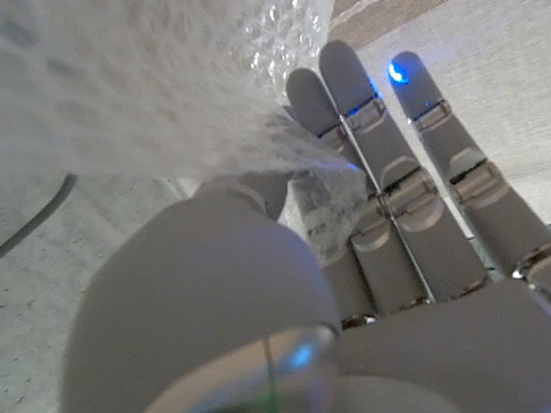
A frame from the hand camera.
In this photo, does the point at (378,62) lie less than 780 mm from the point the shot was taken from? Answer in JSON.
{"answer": true}
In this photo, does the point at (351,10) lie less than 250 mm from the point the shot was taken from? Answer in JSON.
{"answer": false}
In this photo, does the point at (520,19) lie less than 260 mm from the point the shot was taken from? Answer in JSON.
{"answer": false}
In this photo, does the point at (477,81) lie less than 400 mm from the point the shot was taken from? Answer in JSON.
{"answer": false}
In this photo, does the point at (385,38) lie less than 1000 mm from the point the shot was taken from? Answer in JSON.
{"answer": true}
